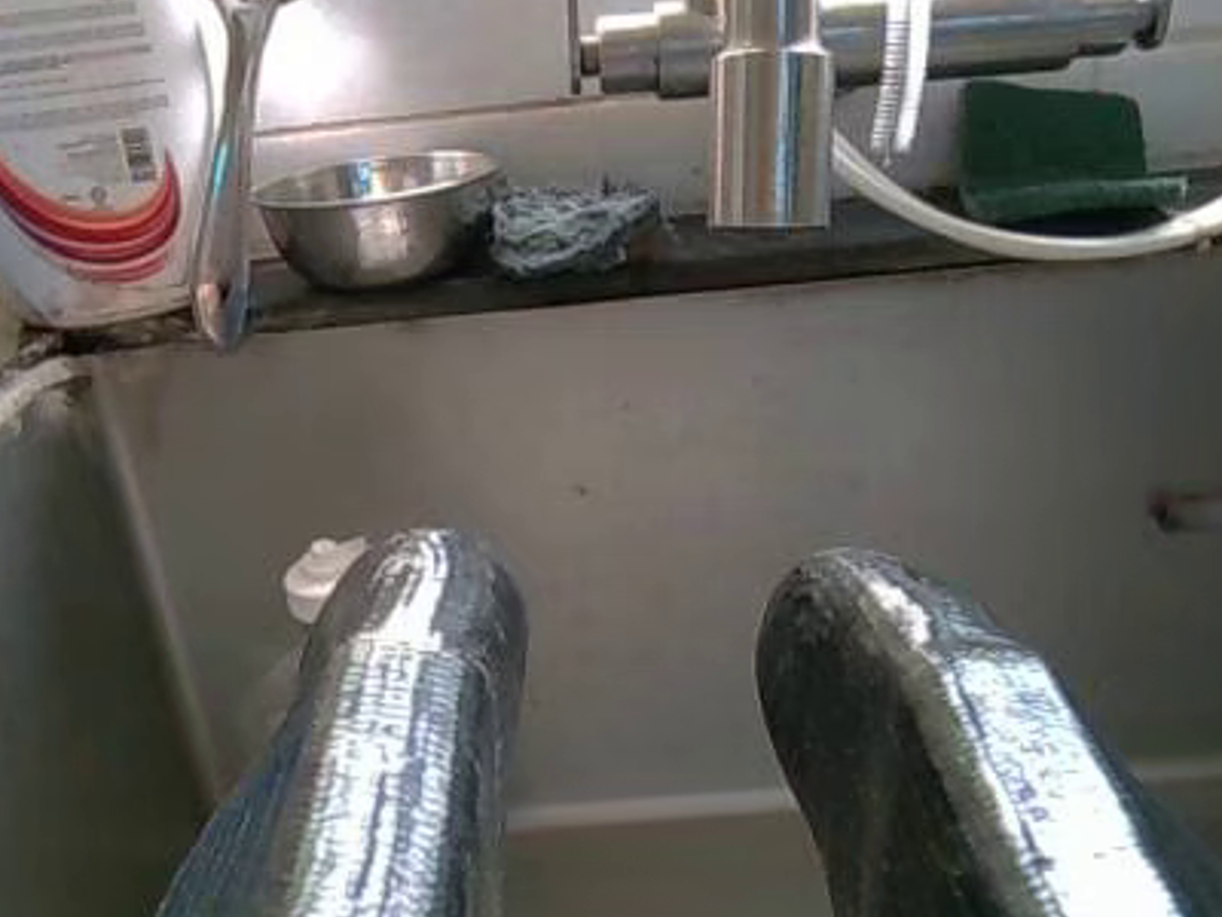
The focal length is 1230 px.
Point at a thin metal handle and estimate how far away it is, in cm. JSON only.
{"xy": [221, 276], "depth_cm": 41.5}
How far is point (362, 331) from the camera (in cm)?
42.0
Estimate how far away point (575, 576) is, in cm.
46.3
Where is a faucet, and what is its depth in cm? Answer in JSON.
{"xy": [789, 38], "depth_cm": 22.4}
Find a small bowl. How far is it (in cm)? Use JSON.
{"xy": [389, 221], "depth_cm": 40.6}
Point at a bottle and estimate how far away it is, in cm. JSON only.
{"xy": [50, 10], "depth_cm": 37.7}
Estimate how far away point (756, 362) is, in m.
0.424
